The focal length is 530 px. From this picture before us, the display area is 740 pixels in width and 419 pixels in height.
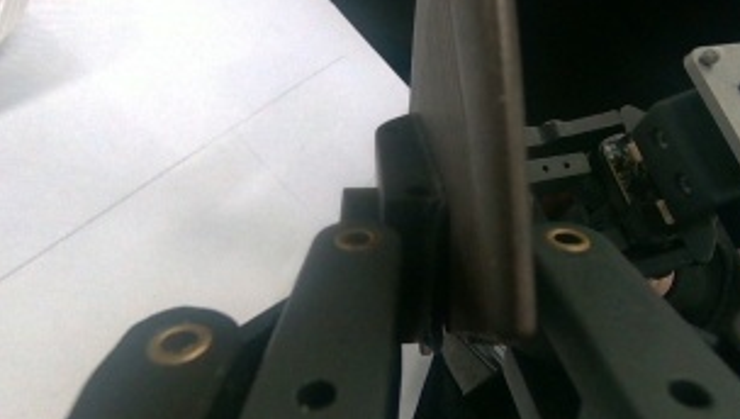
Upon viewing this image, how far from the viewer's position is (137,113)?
11.68 inches

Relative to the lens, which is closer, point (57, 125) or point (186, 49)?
point (57, 125)

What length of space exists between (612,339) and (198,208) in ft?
0.858

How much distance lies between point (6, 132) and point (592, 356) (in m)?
0.267

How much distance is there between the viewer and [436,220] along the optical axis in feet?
0.290

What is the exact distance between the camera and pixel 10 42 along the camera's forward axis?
10.52 inches

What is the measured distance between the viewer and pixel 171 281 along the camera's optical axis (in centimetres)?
25.8

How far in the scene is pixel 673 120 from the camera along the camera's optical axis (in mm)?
193

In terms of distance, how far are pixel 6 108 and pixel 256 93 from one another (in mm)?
158

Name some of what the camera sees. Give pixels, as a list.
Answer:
- comb (471,127)

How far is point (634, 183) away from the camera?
0.210m

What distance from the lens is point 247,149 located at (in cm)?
34.0

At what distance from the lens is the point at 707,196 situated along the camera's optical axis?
186mm

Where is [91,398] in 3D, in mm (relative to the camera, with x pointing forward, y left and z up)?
(57, 29, -20)

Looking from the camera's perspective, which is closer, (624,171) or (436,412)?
(624,171)

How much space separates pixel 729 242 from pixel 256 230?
0.237 metres

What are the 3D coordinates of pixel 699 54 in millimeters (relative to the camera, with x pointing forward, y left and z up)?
(175, -113, 53)

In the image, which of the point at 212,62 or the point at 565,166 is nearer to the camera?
the point at 565,166
